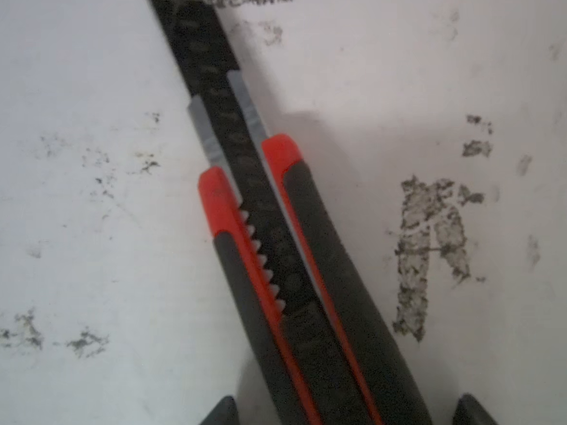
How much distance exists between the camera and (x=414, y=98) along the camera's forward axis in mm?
95

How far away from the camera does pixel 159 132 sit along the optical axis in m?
0.110

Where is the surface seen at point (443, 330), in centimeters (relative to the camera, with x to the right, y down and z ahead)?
(4.8, 3.3, 8.9)

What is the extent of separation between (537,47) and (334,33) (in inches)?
2.46

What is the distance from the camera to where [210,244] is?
0.105 meters

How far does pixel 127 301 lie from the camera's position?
0.109m

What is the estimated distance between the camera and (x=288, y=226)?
0.296ft

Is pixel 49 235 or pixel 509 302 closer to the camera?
pixel 509 302

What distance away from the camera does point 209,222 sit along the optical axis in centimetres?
9.6

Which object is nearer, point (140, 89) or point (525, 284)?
point (525, 284)

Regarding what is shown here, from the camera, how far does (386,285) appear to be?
9.4cm

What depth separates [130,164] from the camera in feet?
0.365

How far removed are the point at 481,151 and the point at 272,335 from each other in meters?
0.078

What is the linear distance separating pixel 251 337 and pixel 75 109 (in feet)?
0.280

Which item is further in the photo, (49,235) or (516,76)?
(49,235)

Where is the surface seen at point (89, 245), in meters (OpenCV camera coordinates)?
(-0.057, 0.010, 0.112)

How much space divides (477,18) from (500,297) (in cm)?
8.0

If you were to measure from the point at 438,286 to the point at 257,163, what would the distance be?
0.063 m

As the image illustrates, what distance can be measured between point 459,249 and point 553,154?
0.129 ft

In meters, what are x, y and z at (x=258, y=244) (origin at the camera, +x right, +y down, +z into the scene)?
(-0.006, 0.008, 0.092)

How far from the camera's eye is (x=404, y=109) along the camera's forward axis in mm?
95
